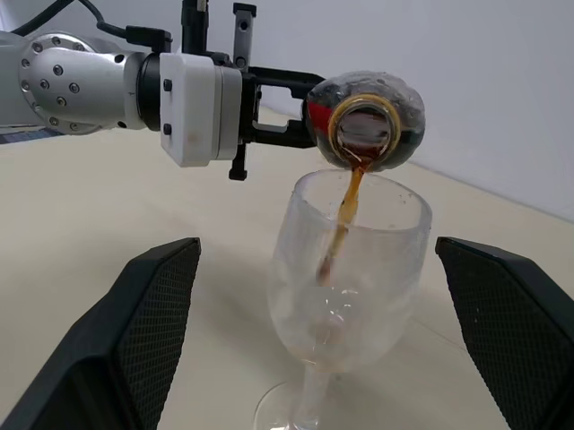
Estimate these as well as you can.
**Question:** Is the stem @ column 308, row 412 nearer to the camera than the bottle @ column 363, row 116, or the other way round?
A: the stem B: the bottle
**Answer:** B

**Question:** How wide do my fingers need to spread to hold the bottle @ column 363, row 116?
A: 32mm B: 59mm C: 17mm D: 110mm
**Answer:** B

